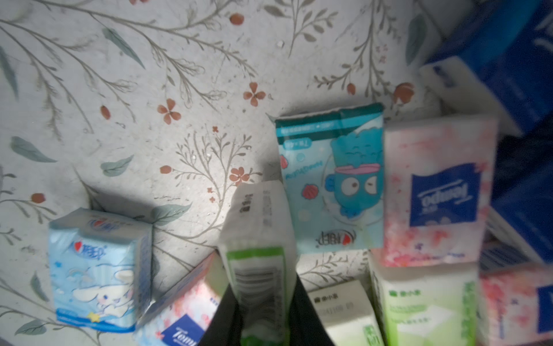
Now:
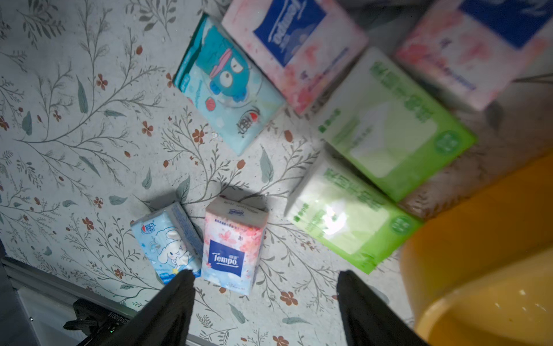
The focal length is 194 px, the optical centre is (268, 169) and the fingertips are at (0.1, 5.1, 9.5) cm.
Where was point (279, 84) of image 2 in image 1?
[391, 233]
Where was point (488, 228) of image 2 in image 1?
out of view
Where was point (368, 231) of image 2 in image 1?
out of view
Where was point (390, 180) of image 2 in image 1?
out of view
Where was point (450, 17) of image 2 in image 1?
[528, 289]
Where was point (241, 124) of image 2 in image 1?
[327, 235]
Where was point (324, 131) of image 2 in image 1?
[393, 297]
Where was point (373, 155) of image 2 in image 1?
[413, 339]
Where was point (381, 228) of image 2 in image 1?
out of view
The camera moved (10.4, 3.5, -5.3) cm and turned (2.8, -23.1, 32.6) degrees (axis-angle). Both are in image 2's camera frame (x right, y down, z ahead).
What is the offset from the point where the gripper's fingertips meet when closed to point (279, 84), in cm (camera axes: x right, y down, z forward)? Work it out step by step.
Match in image 1: (391, 233)
Lens distortion: small
With the camera's turn undone = (391, 233) rotated by (-2.8, 23.1, -32.6) degrees = (582, 131)
Disparity in x = 582 - 279 = 303 px
Pixels from centre = 582 - 268 = 314 px
Depth = (focal length * move right - pixels from centre * move ahead) / disparity = (194 * 10.4 - 314 * (-5.3)) / 303 = (2017.6 - (-1664.2)) / 303 = 3681.8 / 303 = 12.2 cm
Right of the camera: about 0.7 cm
Down from the camera: about -4.9 cm
From the fingertips = (right, down, depth) - fingertips = (0.7, -4.9, 12.2) - (0.1, 5.1, 9.5) = (0.6, -10.0, 2.7) cm
Would the fingertips close on that exact spot? no
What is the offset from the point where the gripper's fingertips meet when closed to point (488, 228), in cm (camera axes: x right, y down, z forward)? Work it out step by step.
Match in image 1: out of view, so can't triangulate
Depth: about 10.2 cm
Right of the camera: about 11.7 cm
Down from the camera: about 2.9 cm
From the fingertips = (right, down, depth) - fingertips = (11.7, 2.9, 10.2) - (0.1, 5.1, 9.5) = (11.6, -2.2, 0.7) cm
Would the fingertips close on that exact spot? no
